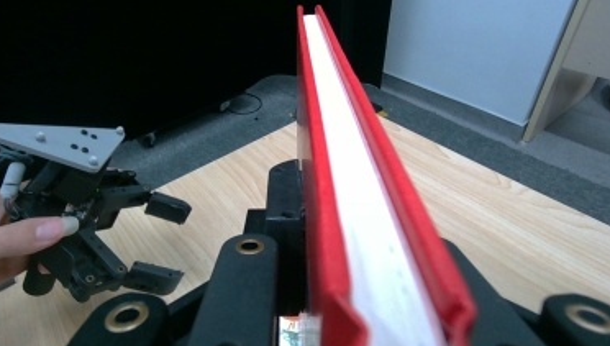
What distance separates the spot at 491,82 from the camera? In metres, please. Use a full sentence.
Measured from the camera, the spot at 491,82 is 1.454 meters away.
Depth order question: does the spot at 40,69 come after the spot at 437,220 going away from the camera? Reply YES or NO.
YES
From the camera, how far is the spot at 407,312? In metres, please. Use a full sentence.
The spot at 407,312 appears at a camera distance of 0.043 meters.
Estimate how far from the lens the spot at 576,112 is. In metres, please. Use a full sentence.
Along the camera's viewing axis, the spot at 576,112 is 1.606 meters out.
Which one is closer up, the spot at 477,186 or the spot at 446,61? Use a full sentence.
The spot at 477,186 and the spot at 446,61 differ in depth, and the closer of them is the spot at 477,186.
Estimate the distance that separates the spot at 407,312 and the spot at 40,69. In metres, please. Use a full sentence.
Going straight from the spot at 407,312 to the spot at 40,69 covers 1.383 meters.
How far would I have to move to get from the spot at 437,220 to the spot at 477,186 in a straight line? In metres, please. Use a full sentence.
Going straight from the spot at 437,220 to the spot at 477,186 covers 0.083 meters.
how far away is the spot at 576,112 from the spot at 491,82
In metres, please. Use a full sentence.
Between the spot at 491,82 and the spot at 576,112, the distance is 0.481 meters.
